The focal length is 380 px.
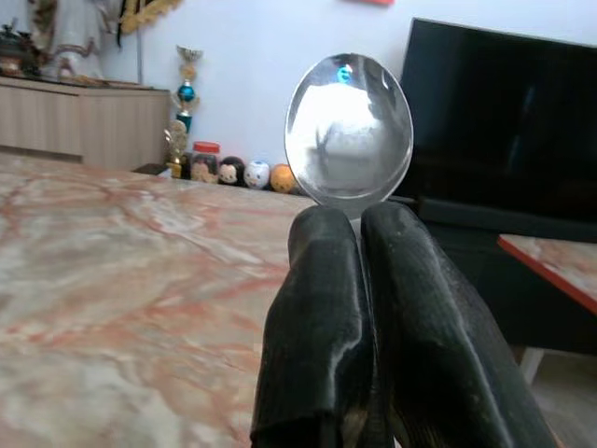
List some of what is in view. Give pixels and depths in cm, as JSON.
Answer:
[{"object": "shiny bowl", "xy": [348, 129], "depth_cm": 11.8}]

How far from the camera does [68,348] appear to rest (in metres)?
0.310

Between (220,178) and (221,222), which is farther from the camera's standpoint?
(220,178)

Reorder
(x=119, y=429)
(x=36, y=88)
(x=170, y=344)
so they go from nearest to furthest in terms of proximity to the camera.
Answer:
(x=119, y=429) → (x=170, y=344) → (x=36, y=88)

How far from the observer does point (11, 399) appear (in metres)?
0.258

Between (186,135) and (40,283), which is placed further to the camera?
(186,135)

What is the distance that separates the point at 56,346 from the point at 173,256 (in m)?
0.199

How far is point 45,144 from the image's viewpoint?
962 millimetres

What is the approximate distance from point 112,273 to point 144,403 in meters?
0.206

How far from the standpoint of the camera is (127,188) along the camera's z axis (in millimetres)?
768

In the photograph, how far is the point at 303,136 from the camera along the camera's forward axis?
4.65 inches

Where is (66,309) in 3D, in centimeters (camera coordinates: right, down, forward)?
(-22.2, 8.8, 35.8)

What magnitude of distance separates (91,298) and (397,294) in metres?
0.398

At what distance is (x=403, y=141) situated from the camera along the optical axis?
11.7cm

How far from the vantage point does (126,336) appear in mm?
334

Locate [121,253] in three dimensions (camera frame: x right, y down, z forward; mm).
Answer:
(-228, 46, 484)

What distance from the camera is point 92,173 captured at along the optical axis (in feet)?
2.731
